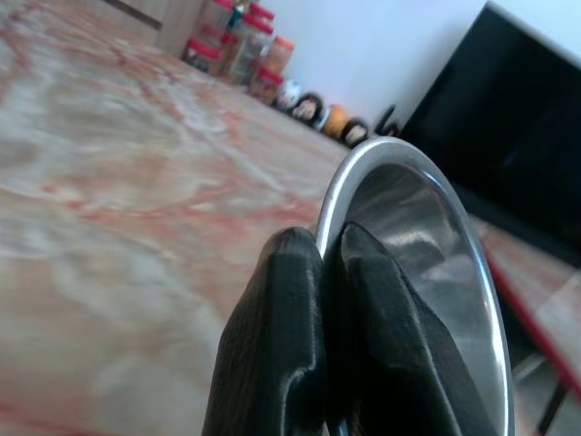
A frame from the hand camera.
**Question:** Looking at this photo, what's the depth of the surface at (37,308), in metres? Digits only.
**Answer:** 0.215

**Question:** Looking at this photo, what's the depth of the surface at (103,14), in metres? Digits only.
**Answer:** 1.017

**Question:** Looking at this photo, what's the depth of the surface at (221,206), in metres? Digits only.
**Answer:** 0.396

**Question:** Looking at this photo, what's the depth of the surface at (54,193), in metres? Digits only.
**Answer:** 0.295

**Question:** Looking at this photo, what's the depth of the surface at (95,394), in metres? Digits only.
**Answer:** 0.193

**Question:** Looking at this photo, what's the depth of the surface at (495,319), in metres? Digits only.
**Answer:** 0.169

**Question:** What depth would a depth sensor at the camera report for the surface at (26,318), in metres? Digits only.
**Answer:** 0.208

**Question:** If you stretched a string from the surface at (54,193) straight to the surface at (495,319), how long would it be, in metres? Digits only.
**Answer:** 0.298

